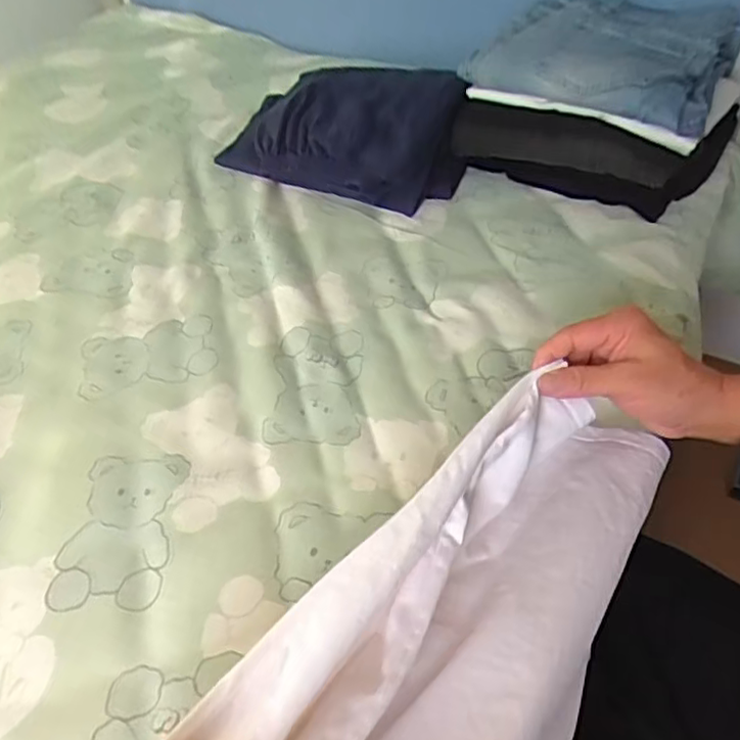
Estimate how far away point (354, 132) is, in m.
0.80
